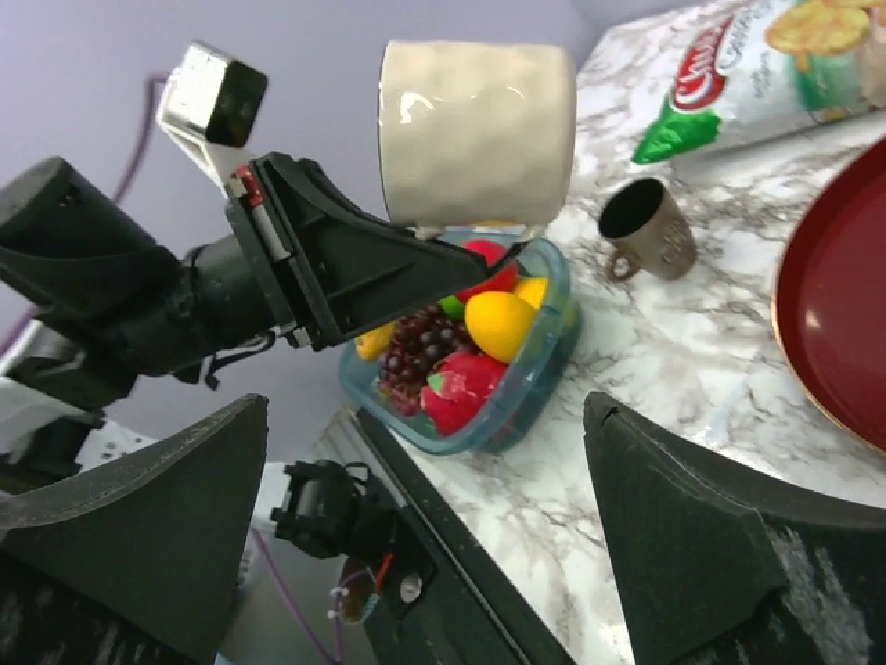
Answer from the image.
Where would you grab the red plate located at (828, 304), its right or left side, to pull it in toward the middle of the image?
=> left
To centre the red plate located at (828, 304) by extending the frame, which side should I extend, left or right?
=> right
